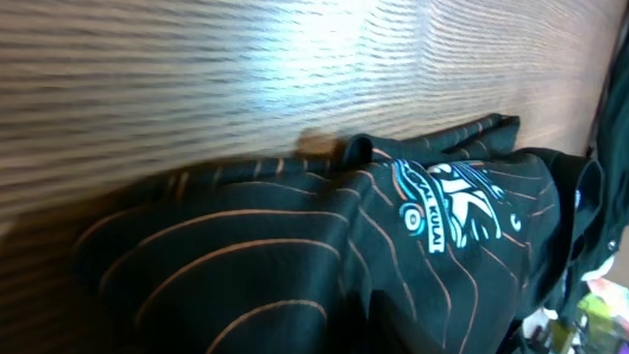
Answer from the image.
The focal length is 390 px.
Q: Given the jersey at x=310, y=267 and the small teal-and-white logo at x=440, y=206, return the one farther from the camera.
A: The small teal-and-white logo.
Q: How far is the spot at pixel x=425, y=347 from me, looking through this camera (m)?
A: 0.066 metres.
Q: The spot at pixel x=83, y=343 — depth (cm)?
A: 7.3 centimetres.
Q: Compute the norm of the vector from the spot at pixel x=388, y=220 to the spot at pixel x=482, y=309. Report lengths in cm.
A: 4.7 centimetres.
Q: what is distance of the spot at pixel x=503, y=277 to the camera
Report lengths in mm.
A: 129 millimetres.
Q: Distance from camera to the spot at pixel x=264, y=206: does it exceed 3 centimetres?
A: Yes.
